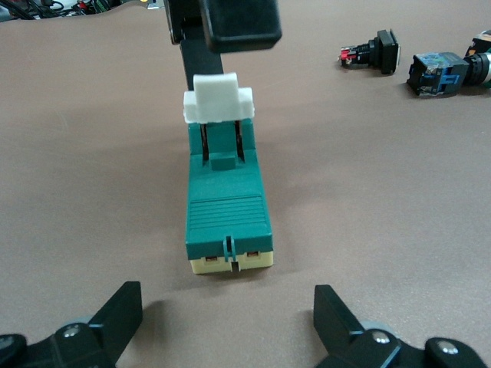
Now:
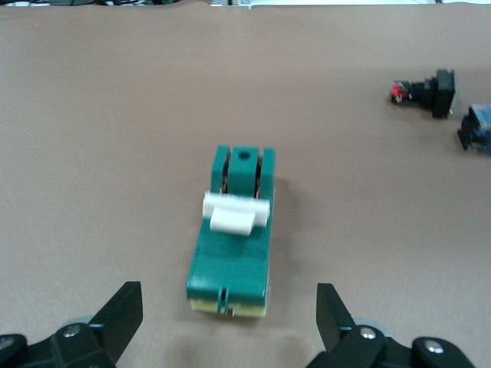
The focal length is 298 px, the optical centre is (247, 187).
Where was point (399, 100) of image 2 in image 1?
[349, 62]
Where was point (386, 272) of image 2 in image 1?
[379, 203]
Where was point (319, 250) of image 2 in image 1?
[311, 196]
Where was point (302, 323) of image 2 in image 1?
[312, 263]
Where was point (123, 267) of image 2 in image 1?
[106, 251]
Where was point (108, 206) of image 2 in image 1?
[75, 197]
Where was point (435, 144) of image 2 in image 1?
[391, 94]
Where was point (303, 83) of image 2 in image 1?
[256, 62]
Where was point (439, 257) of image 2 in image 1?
[422, 182]
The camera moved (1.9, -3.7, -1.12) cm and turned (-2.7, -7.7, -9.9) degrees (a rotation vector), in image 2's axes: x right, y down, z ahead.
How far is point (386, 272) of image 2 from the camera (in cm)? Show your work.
In image 1: (379, 203)
Lens distortion: small
Without the rotation = (379, 203) rotated by (2.7, 7.7, 9.9) degrees = (426, 217)
Parallax in y = 217 - 272 = -55 px
Pixels from centre = 217 - 187 = 30 px
Depth = (focal length * move down - pixels from centre * move ahead) / parallax = (298 * (-3.7) - 30 * (-1.12)) / (-55) = (-1102.6 - (-33.6)) / (-55) = -1069 / (-55) = 19.4 cm
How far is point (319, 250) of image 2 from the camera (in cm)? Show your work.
In image 1: (311, 196)
Lens distortion: small
Without the rotation = (311, 196) rotated by (2.7, 7.7, 9.9) degrees = (353, 197)
Parallax in y = 197 - 250 = -53 px
Pixels from centre = 197 - 187 = 10 px
Depth = (focal length * move down - pixels from centre * move ahead) / parallax = (298 * (-3.7) - 10 * (-1.12)) / (-53) = (-1102.6 - (-11.2)) / (-53) = -1091.4 / (-53) = 20.6 cm
